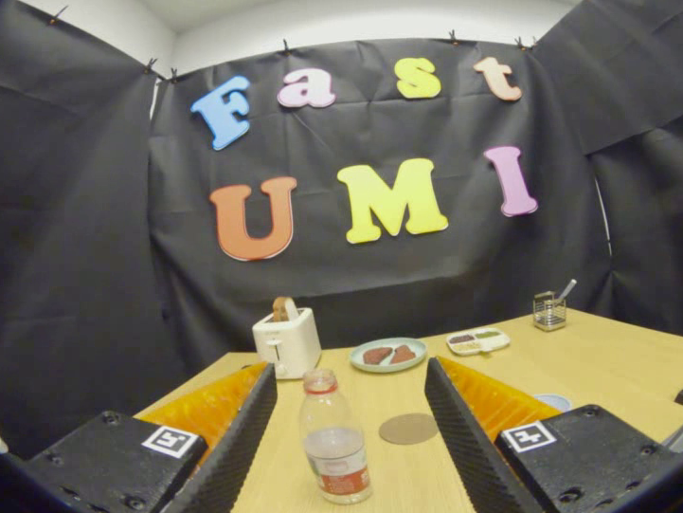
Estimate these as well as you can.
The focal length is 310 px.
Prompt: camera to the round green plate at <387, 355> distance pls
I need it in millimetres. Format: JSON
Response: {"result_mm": 745}

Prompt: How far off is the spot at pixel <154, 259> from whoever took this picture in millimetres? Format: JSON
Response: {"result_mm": 1024}

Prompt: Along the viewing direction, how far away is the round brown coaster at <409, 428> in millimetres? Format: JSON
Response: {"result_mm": 399}

